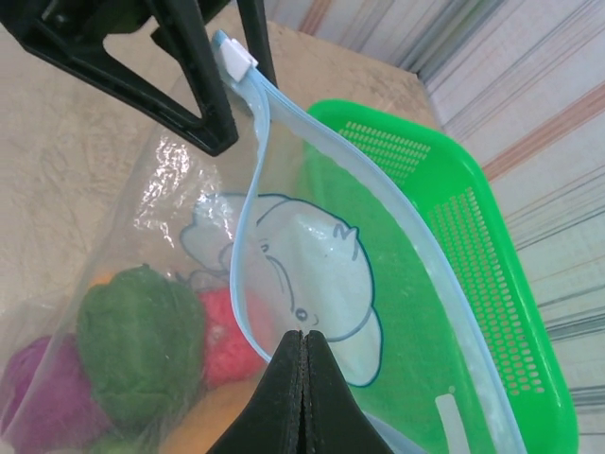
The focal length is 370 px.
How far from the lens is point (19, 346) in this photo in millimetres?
267

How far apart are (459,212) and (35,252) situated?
464mm

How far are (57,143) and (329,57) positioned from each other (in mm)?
451

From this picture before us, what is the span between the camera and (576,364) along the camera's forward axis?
0.487 meters

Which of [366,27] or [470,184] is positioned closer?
[470,184]

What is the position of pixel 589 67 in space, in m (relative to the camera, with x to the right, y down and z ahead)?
(0.399, -0.217, 0.510)

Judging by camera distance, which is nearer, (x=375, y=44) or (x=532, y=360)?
(x=532, y=360)

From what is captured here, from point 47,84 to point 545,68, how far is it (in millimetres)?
664

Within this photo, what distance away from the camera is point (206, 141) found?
0.514 feet

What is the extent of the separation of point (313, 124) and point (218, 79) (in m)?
0.046

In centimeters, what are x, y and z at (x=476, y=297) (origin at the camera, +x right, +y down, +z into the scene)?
(21.1, 8.7, 44.3)

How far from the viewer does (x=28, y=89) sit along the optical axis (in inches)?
14.29

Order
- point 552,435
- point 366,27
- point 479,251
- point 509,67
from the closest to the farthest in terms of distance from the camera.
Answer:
point 552,435, point 479,251, point 509,67, point 366,27

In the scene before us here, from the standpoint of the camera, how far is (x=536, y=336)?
1.258ft

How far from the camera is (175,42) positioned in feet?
0.458

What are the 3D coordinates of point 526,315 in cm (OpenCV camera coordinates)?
(24.2, 9.7, 39.5)

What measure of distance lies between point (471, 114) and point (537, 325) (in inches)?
16.73

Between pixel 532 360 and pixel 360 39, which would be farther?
pixel 360 39

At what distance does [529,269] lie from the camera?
552mm

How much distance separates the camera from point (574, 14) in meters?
0.535

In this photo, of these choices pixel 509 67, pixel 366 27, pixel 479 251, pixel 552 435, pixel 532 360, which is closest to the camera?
pixel 552 435

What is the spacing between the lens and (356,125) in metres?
0.435

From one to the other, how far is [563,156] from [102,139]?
1.955 feet
